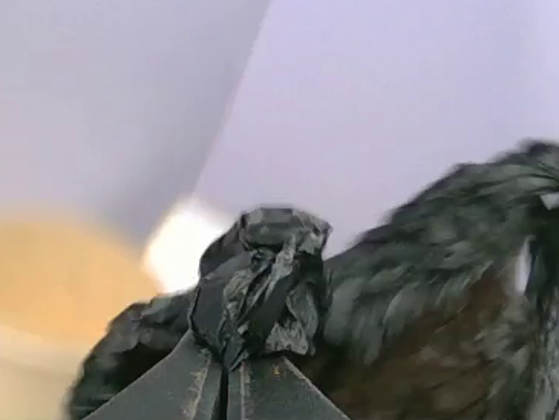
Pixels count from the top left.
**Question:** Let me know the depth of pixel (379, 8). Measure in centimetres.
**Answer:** 89.7

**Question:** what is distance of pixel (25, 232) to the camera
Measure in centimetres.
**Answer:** 75.2

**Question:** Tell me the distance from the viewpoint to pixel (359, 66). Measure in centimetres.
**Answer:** 92.5

